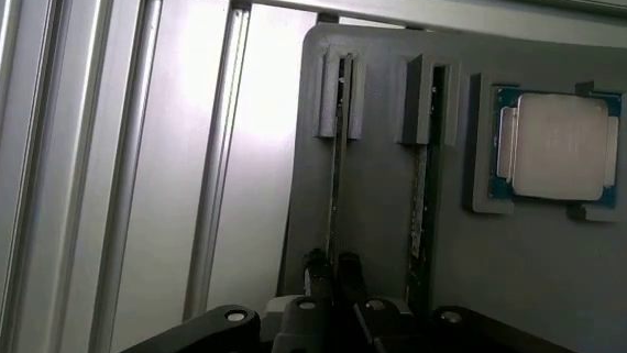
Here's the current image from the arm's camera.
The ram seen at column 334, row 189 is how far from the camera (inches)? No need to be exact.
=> 7 inches
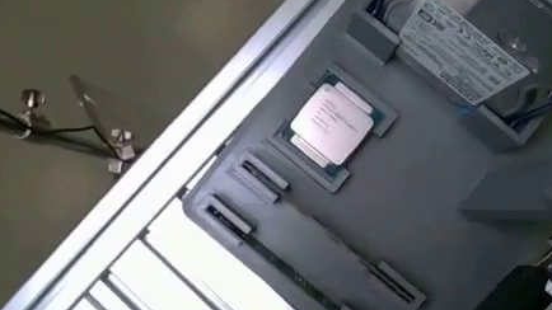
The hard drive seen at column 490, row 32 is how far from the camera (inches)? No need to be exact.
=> 9 inches
